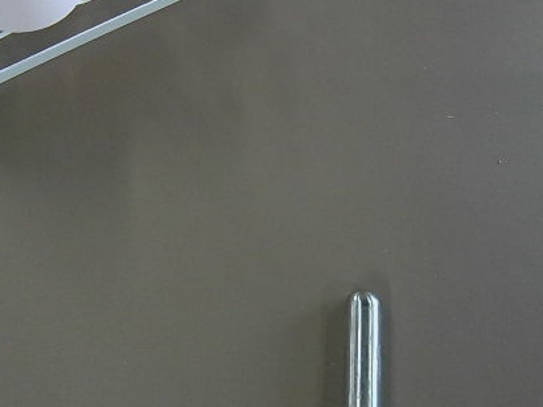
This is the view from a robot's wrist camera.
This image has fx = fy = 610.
Q: I want to know how far the surface at (106, 152) is from the camera. Report lengths in millimeters.
A: 439 millimeters
Q: Can you tell how far the surface at (338, 241) is from the camera (millimeters)?
A: 435 millimeters
Q: The surface at (430, 278) is how far from the surface at (132, 369) (millimeters)?
A: 212 millimeters
Q: How much distance separates the camera from the surface at (171, 159) (millimeters)?
A: 440 millimeters
Q: What's the distance to the surface at (132, 369) from the camera position (millimeters)?
A: 417 millimeters
Q: Can you tell how far the surface at (264, 42) is from the camera (millimeters)?
A: 456 millimeters
Q: Where along the depth axis is the surface at (477, 175), counting from the camera (millimeters)?
A: 446 millimeters
Q: Find the distance between the surface at (430, 278) and the camera. Report lengths in millimeters.
A: 433 millimeters
